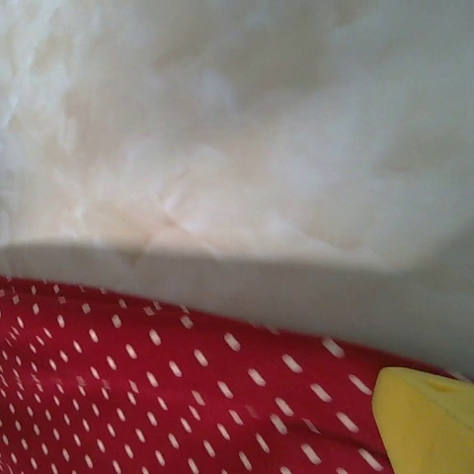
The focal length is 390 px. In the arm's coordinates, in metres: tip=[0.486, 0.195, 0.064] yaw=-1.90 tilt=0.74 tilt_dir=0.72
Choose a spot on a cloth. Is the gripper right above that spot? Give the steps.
Cloth: at (113, 382)
Going straight down, the gripper lands at: (254, 344)
Error right in the image ≈ -0.068 m
Error up in the image ≈ -0.033 m
Image right, in the arm's axes = (cos(yaw), sin(yaw)) = (cos(-1.90), sin(-1.90)) = (-0.323, -0.946)
Image up, in the arm's axes = (-sin(yaw), cos(yaw)) = (0.946, -0.323)
Move = error right × image right + error up × image up = -0.068 × (-0.323, -0.946) + (-0.033) × (0.946, -0.323) = (-0.009, 0.075) m
Goal = tip + move = (0.486, 0.195) + (-0.009, 0.075) = (0.477, 0.270) m
Distance to move = √((-0.009)² + 0.075²) = 0.076 m
Lined up (within 0.02 m)? 0.076 ≥ 0.02, so no
